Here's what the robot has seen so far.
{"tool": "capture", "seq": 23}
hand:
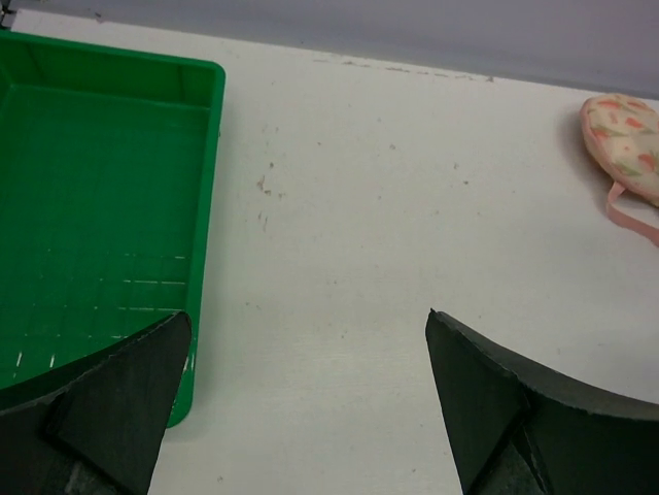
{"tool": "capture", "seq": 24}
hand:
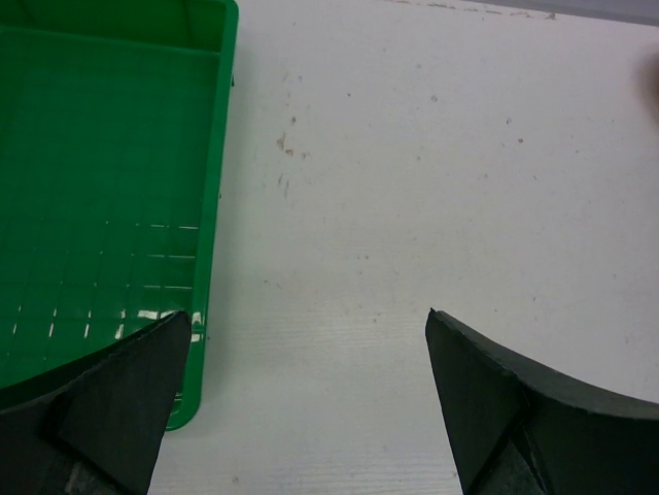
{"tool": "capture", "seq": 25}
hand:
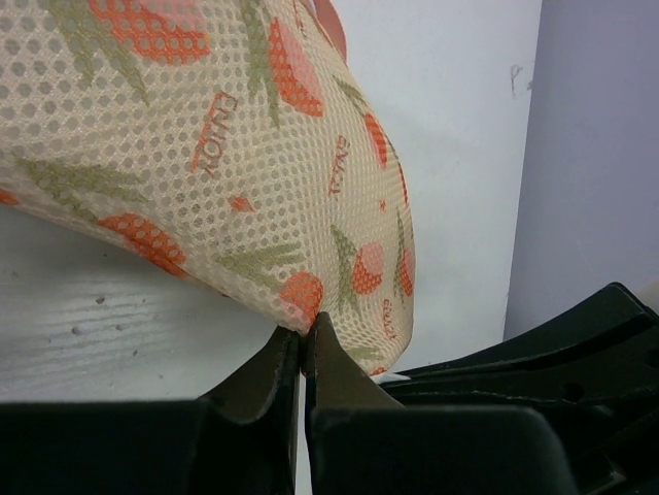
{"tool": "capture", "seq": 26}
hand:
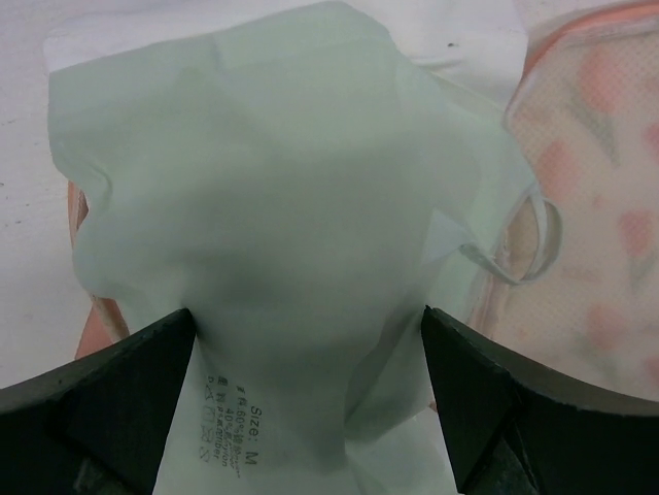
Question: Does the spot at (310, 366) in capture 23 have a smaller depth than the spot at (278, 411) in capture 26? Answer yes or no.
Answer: no

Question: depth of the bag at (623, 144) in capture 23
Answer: 542 mm

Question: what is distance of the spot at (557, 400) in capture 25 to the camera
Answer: 156 mm

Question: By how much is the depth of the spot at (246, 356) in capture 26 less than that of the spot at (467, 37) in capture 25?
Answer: 276 mm

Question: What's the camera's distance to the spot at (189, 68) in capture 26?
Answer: 129 mm

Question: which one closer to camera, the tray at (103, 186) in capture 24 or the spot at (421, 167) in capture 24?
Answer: the tray at (103, 186) in capture 24

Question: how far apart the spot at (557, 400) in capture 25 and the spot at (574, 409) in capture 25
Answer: 9 mm

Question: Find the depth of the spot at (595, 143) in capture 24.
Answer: 465 mm

